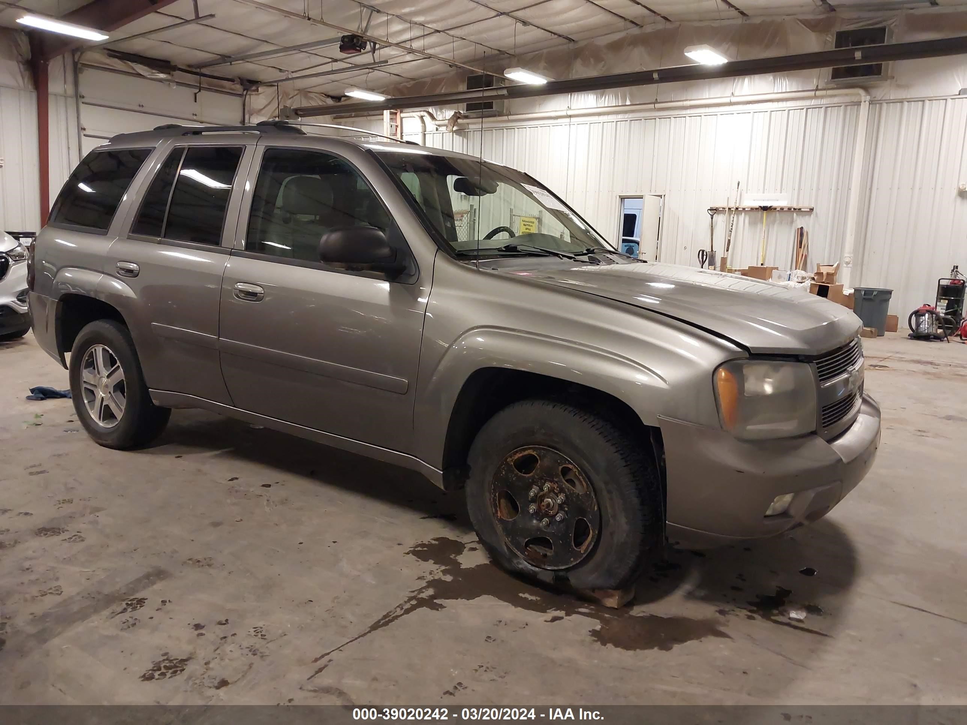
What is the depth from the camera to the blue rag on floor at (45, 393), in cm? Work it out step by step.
Edge pixels: (26, 395), (70, 395)
True size across the line of sight: about 31.0 cm
Size in pixels = 70 - 26 = 44 px
Focal length: about 710 px
Depth = focal length * true size / size in pixels = 710 * 31.0 / 44 = 500.2 cm
